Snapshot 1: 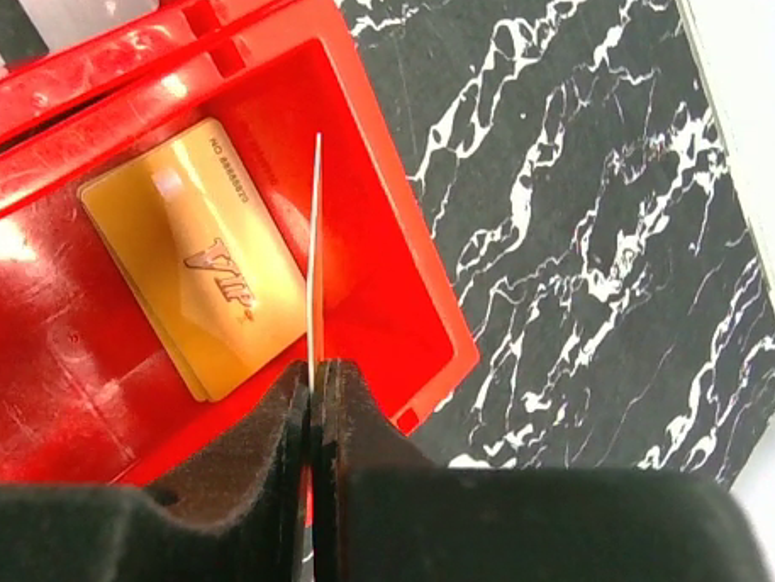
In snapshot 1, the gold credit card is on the left.
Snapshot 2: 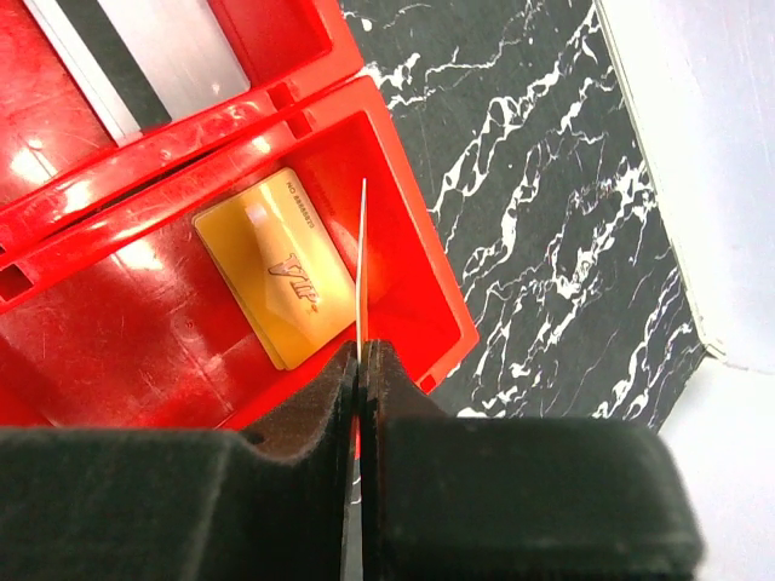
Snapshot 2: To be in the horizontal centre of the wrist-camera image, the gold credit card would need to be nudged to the right.
